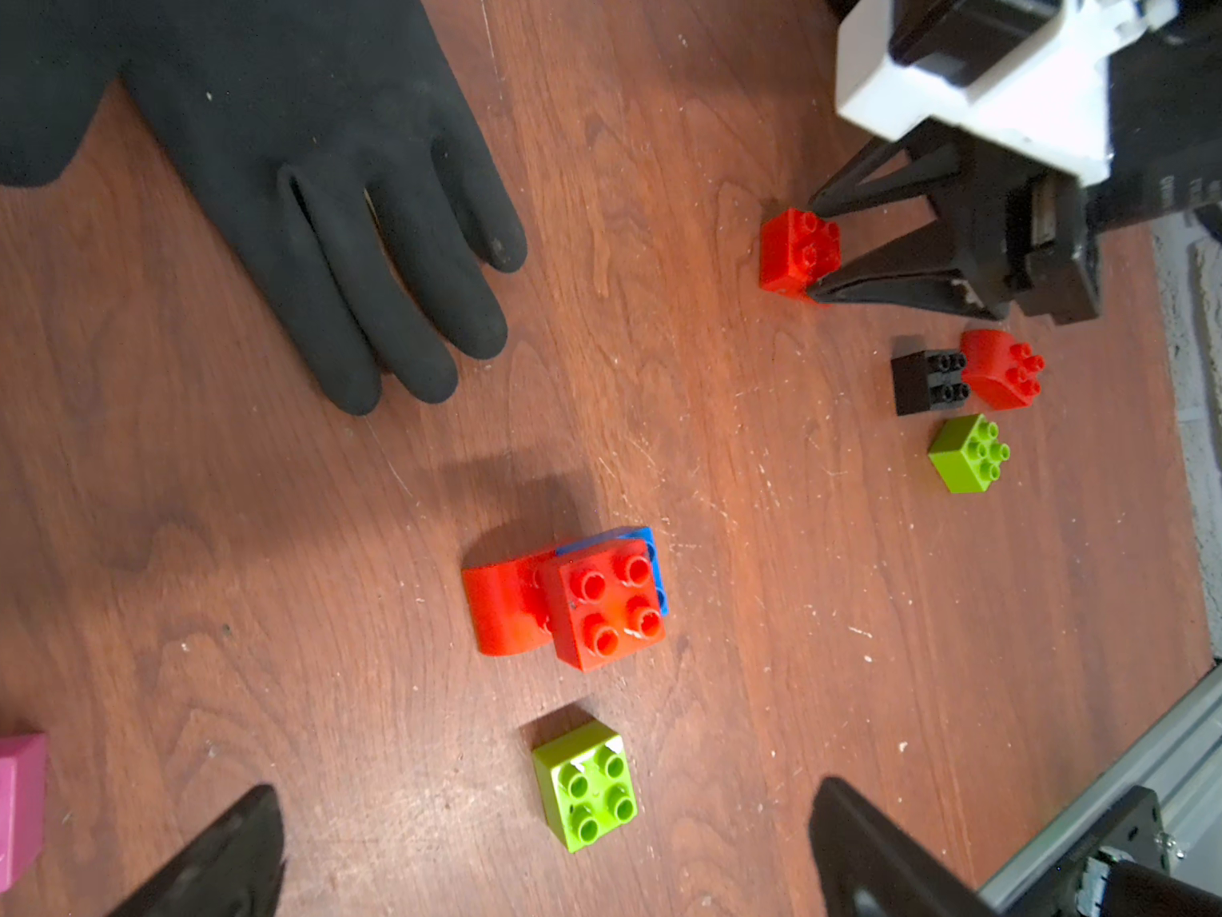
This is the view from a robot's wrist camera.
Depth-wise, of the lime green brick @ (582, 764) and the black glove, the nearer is the black glove.
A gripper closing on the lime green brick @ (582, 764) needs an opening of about 34 millimeters.
